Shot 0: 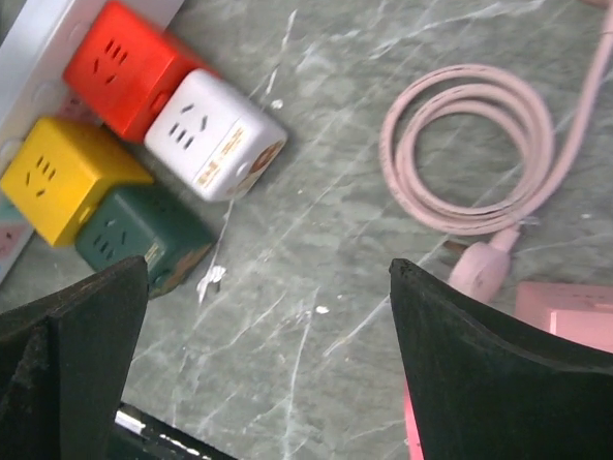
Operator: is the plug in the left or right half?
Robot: left
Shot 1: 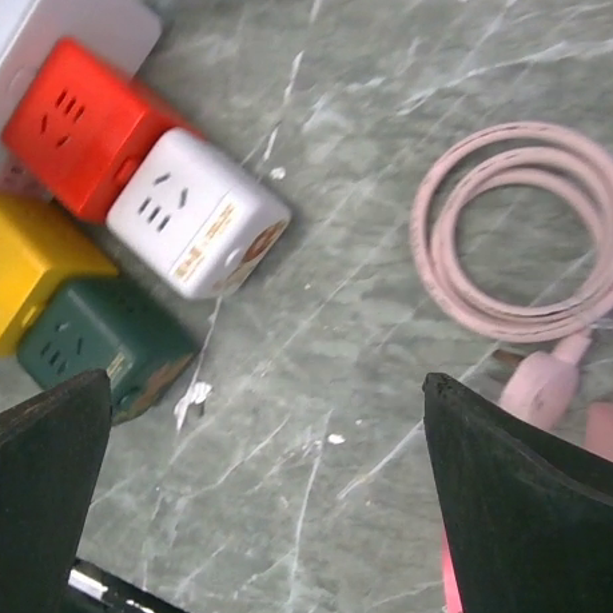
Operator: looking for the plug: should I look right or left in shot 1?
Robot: left
